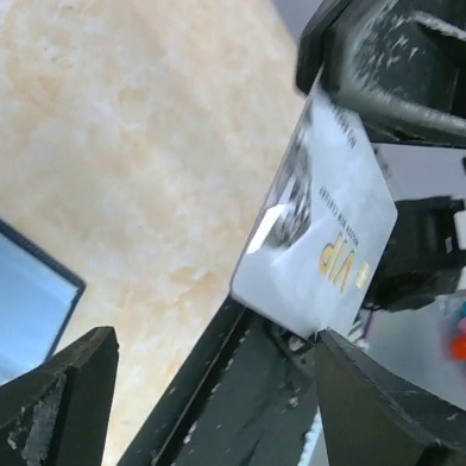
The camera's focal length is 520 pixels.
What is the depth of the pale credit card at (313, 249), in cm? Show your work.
Real size ≈ 5.3 cm
Edges: (282, 324), (364, 130)
Size in pixels = √((364 - 282)² + (324 - 130)²) = 211 px
Distance from the camera = focal length × real size / size in pixels = 520 × 5.3 / 211 = 13.1 cm
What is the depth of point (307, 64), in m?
0.11
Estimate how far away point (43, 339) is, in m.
0.29
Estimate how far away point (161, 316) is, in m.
0.37
